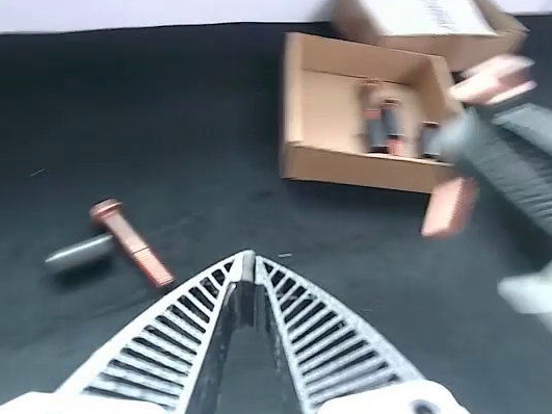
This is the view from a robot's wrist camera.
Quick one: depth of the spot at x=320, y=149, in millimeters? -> 341 millimeters.
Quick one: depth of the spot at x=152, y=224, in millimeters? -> 324 millimeters.
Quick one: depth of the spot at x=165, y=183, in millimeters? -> 348 millimeters.
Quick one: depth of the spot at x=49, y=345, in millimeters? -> 267 millimeters.
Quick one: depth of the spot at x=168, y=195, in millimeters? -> 342 millimeters.
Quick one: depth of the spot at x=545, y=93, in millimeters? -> 546 millimeters.
